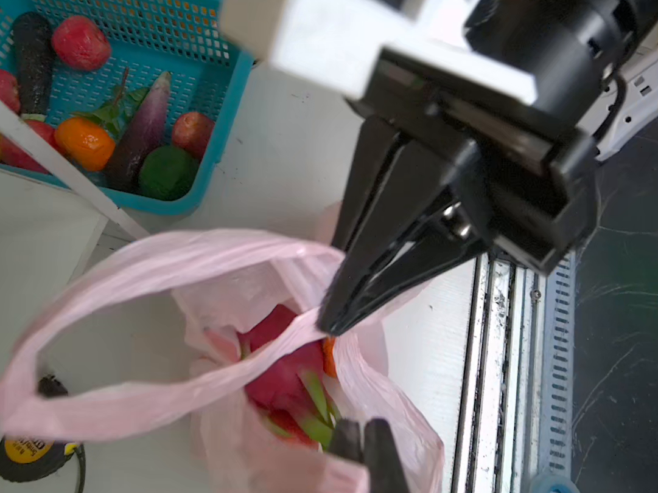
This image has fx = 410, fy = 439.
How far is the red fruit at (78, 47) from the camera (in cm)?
47.8
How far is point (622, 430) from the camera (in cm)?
47.3
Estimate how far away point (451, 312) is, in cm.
49.7
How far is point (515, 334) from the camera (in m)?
0.496
